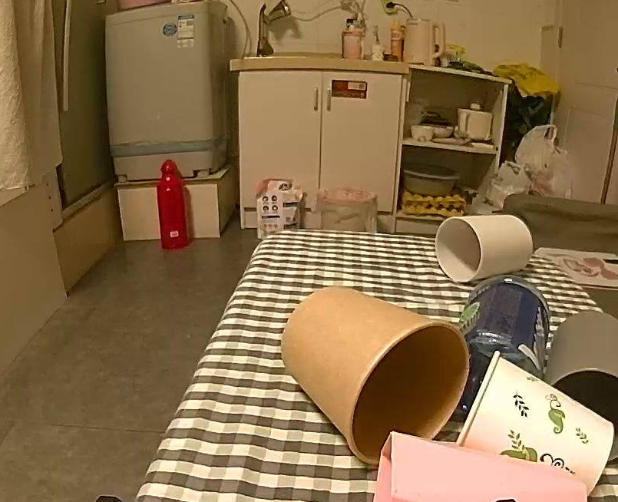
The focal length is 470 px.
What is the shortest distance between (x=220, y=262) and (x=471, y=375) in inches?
64.74

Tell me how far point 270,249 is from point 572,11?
2.250 metres

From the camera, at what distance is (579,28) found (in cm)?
182.5

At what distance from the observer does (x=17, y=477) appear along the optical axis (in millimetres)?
781

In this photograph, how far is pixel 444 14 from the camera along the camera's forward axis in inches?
86.50

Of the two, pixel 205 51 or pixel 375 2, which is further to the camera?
pixel 375 2

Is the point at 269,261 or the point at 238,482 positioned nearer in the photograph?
the point at 238,482

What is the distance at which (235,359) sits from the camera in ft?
1.136

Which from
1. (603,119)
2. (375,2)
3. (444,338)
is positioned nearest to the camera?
(444,338)

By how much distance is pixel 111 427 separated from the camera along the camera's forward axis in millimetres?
952

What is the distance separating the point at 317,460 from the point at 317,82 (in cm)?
193.3

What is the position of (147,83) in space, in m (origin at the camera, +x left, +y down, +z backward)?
(0.669, -0.753, -1.868)

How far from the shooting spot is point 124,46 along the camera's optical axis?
180.4 cm

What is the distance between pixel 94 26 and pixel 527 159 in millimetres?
2018

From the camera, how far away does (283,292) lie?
0.456m

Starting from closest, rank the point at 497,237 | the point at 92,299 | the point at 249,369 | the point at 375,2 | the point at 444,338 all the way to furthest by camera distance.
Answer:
the point at 444,338 < the point at 249,369 < the point at 497,237 < the point at 92,299 < the point at 375,2

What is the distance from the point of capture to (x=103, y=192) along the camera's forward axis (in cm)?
194.8

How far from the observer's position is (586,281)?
40.52 inches

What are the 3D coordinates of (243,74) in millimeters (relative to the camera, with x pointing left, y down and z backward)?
(276, -792, -1971)

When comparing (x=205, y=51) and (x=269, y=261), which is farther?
(x=205, y=51)

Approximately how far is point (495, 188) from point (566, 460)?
81.51 inches

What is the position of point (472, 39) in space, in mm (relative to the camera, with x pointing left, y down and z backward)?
(-833, -1168, -2230)

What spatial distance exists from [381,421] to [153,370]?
1028mm
